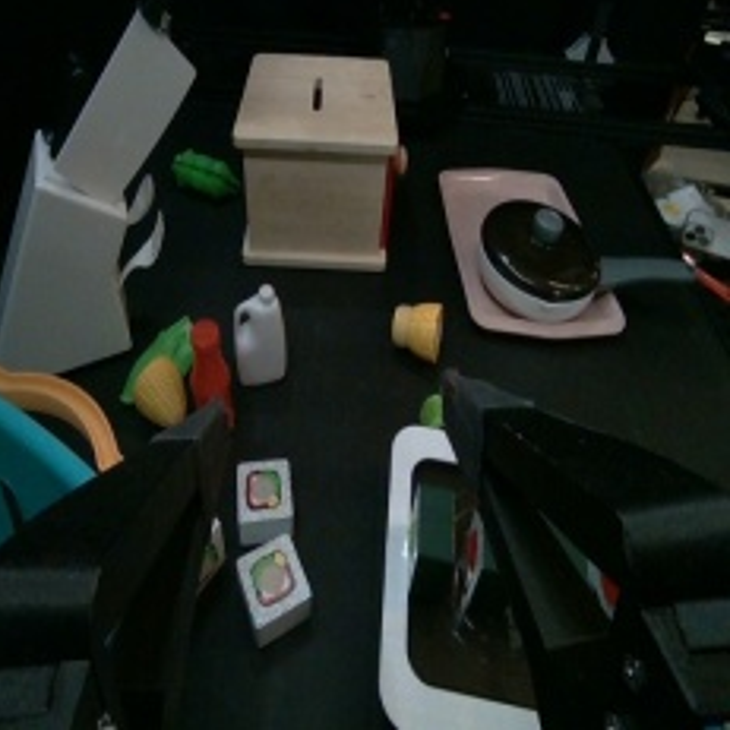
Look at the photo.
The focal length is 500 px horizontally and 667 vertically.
The real width of the wooden box is roughly 127 mm.
Measured from the camera, the small white bottle is 380 mm away.
The wooden box sits 428 mm from the camera.
